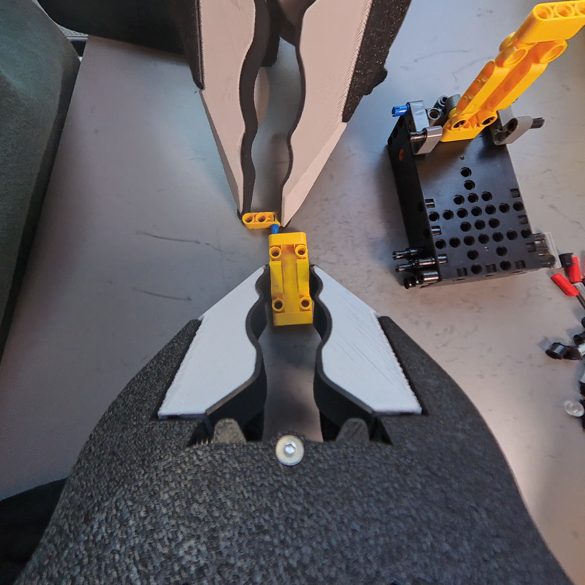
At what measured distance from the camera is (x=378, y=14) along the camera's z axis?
0.090 meters

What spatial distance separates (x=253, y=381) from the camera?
7.0 centimetres

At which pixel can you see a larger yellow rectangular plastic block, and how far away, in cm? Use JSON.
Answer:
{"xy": [289, 278], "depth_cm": 14.9}

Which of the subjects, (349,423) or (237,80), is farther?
(237,80)

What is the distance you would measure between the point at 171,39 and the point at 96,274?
174 mm

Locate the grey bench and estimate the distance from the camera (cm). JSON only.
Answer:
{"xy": [142, 189], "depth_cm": 16.4}

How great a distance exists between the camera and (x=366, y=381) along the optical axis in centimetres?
7.1

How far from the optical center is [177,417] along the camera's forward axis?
0.062m

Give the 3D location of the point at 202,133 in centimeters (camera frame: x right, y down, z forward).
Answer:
(-6.3, -11.1, 17.1)

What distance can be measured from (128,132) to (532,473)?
32.9cm

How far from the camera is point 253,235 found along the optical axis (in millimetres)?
160

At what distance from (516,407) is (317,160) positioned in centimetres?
17.9

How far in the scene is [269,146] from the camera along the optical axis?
6.70 inches

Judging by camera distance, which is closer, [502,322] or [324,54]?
[324,54]

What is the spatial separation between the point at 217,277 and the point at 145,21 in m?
0.188

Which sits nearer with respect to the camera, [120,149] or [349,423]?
[349,423]

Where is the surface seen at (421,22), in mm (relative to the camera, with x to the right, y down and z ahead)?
(99, -206, 187)

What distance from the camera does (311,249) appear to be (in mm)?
158

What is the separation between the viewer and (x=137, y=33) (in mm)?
176
